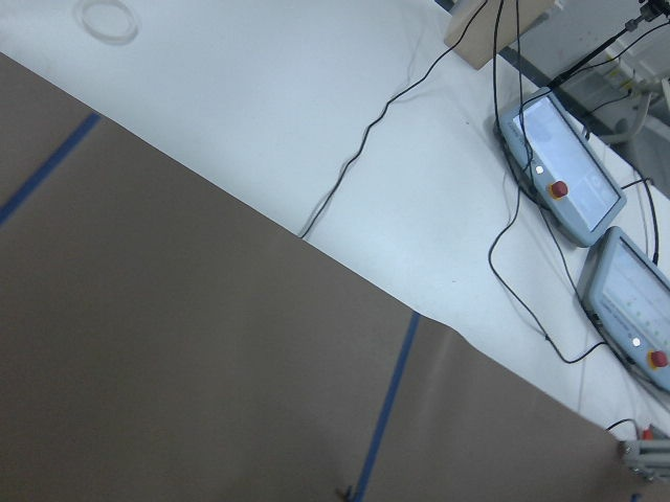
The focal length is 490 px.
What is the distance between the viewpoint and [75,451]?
1.211ft

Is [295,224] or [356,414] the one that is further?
[295,224]

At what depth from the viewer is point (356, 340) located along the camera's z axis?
1.695 ft

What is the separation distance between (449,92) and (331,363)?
61.1cm

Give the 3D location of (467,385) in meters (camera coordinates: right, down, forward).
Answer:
(0.153, 0.153, 0.565)

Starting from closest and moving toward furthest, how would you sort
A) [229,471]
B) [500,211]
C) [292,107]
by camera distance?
1. [229,471]
2. [292,107]
3. [500,211]

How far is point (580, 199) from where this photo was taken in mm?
926

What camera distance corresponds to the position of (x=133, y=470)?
383 mm

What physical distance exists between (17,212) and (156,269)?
119 millimetres

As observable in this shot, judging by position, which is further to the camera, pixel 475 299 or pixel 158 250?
pixel 475 299

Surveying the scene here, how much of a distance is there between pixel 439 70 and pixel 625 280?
525mm

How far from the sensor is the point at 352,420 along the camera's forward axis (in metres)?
0.484

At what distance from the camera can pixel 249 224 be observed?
503mm

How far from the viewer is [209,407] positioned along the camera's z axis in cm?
42.6

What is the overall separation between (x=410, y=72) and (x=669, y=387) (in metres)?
0.728

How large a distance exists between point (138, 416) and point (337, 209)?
0.388 metres

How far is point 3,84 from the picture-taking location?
0.432m

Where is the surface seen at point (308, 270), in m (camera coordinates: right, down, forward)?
(-0.029, 0.018, 0.517)

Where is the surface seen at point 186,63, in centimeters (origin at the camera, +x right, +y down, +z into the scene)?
(-20.0, -25.6, 65.4)

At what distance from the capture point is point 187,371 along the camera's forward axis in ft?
1.400

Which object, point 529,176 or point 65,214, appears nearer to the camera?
point 65,214

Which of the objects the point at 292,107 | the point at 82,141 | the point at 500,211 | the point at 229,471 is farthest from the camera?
the point at 500,211

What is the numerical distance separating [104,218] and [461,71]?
2.427 ft
